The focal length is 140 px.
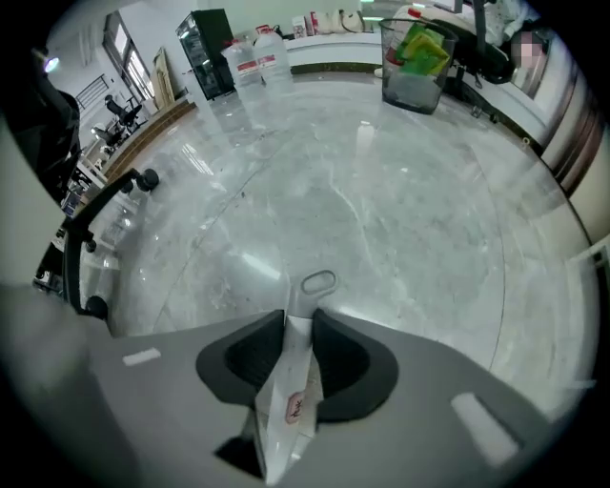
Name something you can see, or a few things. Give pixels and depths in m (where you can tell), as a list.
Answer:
- broom [291, 406]
- mesh wastebasket [417, 59]
- marble floor [381, 218]: 0.159 m

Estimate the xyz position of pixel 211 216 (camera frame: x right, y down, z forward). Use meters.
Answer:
(-0.143, -0.038, 0.206)

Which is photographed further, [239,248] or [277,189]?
[277,189]

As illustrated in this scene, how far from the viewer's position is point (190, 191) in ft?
0.841

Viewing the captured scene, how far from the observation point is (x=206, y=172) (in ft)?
0.895

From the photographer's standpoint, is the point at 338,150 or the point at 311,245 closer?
the point at 311,245

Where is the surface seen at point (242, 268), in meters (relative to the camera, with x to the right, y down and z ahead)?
(-0.068, 0.032, 0.160)

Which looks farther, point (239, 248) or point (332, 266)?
point (239, 248)

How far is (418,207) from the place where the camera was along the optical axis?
0.515 ft

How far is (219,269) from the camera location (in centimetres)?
16.4

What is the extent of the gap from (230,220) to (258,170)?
0.108m

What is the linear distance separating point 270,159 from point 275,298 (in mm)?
237

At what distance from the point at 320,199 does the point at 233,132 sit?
412 millimetres

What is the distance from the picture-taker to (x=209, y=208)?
0.216 meters

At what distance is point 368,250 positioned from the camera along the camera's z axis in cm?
14.6

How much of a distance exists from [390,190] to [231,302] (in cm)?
24.6

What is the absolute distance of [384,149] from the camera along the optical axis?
0.216m

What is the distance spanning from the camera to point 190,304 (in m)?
0.149
